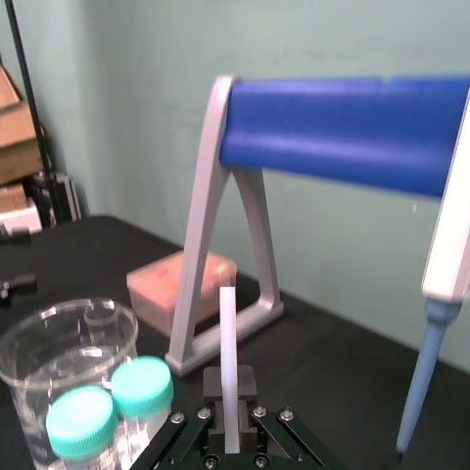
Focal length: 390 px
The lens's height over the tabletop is 0.276 m.
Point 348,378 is 0.000 m above the tabletop.
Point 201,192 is 0.179 m above the tabletop.
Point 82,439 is 0.122 m above the tabletop.
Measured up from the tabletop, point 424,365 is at 0.122 m.
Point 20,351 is 0.105 m above the tabletop.
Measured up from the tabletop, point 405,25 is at 0.322 m.
